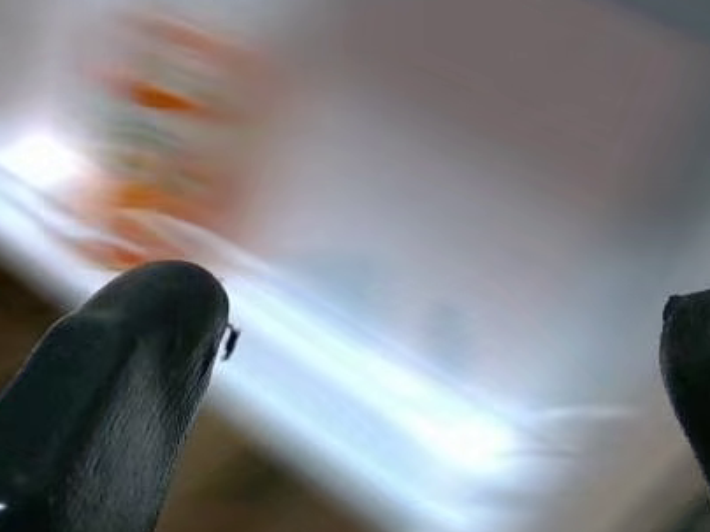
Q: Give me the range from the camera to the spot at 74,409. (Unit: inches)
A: approx. 2.6 inches
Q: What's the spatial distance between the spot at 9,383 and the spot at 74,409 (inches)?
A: approx. 0.4 inches
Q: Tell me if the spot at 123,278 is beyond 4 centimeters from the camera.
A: yes
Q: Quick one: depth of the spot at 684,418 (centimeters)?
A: approx. 9.6 centimeters
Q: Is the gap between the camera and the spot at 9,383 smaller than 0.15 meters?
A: yes
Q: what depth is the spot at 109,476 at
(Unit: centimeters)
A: approx. 6.9 centimeters
